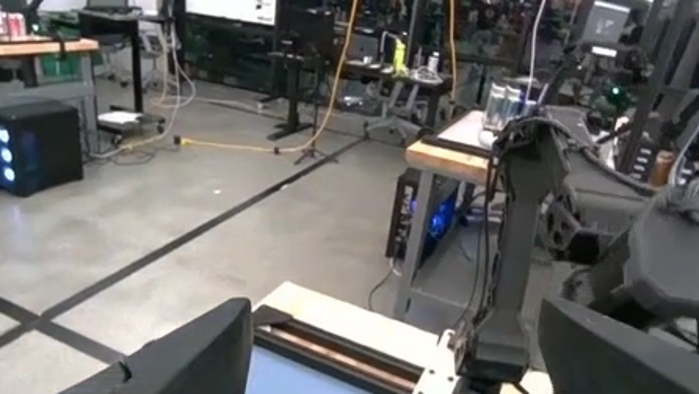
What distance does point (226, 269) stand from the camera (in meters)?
2.57

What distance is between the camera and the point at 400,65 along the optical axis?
13.926ft

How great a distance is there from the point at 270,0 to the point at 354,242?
105.25 inches

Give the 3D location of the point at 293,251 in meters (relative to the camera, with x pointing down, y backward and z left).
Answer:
(0.309, -2.819, 0.311)

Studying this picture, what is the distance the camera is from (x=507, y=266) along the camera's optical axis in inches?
24.47

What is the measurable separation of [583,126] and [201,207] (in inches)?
115.14

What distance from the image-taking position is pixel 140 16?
3735mm

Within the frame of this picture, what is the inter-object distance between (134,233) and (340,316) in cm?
224.7

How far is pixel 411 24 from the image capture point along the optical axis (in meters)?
4.25

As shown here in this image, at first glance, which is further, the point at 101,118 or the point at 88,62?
the point at 101,118

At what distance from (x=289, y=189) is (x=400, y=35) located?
172.3cm

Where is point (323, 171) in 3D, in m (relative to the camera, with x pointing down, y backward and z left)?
(-0.194, -4.084, 0.208)

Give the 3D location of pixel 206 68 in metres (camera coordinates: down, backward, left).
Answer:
(-1.371, -5.536, 1.542)

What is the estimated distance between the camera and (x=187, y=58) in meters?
5.53

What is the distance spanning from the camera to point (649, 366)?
7.1 cm

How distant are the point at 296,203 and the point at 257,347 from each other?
105.75 inches

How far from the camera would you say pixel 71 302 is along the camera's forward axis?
84.68 inches

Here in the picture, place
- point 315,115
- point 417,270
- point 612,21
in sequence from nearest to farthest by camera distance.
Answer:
point 417,270 → point 612,21 → point 315,115

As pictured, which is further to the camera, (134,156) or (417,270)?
(134,156)

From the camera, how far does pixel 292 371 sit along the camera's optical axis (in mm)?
749

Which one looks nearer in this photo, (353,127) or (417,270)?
(417,270)

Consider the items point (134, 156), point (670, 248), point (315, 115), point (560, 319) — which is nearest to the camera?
point (560, 319)

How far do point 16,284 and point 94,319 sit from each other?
0.47 metres
